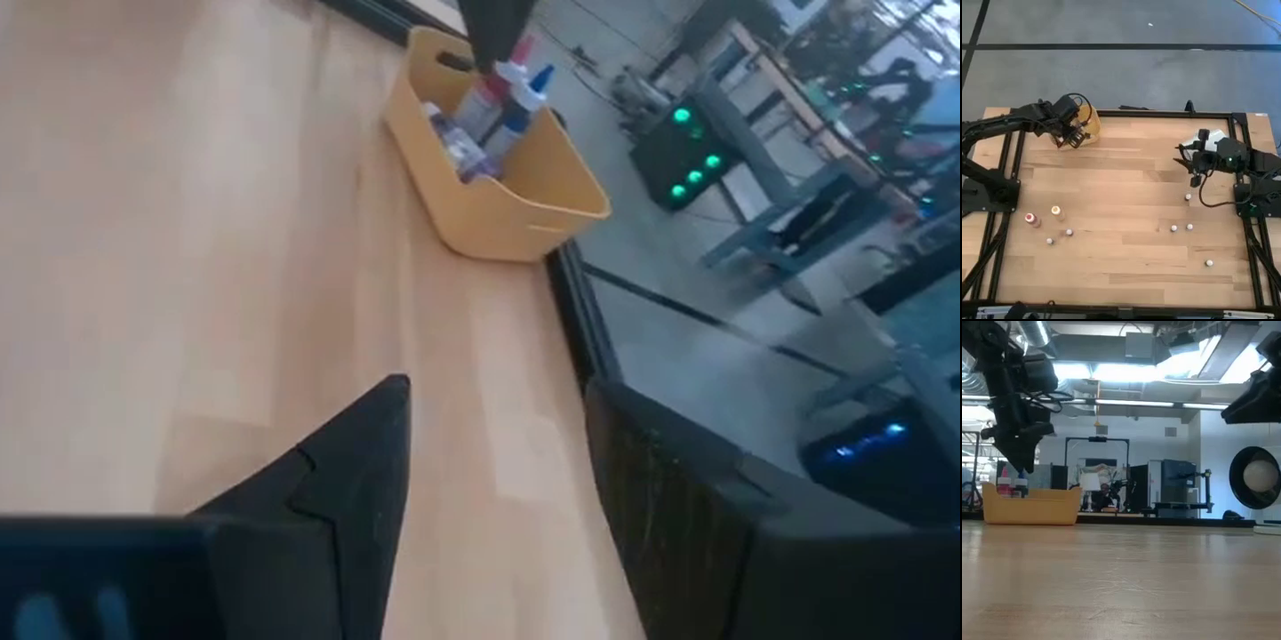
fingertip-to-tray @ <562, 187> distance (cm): 42.6
